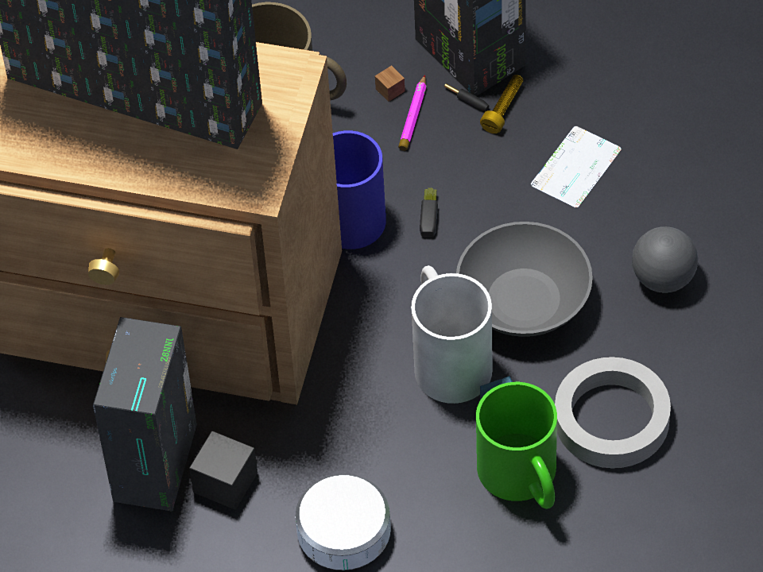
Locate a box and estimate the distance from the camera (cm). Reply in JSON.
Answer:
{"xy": [145, 413], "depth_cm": 271.8}

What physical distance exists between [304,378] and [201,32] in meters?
0.453

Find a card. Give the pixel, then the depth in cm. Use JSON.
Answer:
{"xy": [575, 167], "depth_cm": 305.8}

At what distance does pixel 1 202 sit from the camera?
8.944 ft

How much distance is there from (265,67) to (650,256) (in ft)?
1.394

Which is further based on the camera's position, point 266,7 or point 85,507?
point 266,7

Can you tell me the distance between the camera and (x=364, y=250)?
301.1 cm

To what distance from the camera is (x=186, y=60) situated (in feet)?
8.639

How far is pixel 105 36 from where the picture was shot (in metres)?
2.651

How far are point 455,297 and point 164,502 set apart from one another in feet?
1.078

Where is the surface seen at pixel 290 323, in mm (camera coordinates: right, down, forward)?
(-82, 34, 2812)

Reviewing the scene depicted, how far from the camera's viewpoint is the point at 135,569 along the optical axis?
281.9cm

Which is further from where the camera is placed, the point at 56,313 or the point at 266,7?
the point at 266,7

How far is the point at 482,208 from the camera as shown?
303.5cm

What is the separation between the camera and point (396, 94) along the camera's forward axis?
3113 mm

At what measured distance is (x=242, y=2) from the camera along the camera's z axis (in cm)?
260.4

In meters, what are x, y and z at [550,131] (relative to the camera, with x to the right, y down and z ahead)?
(0.167, -0.153, 3.086)

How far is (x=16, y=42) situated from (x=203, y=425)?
420 millimetres
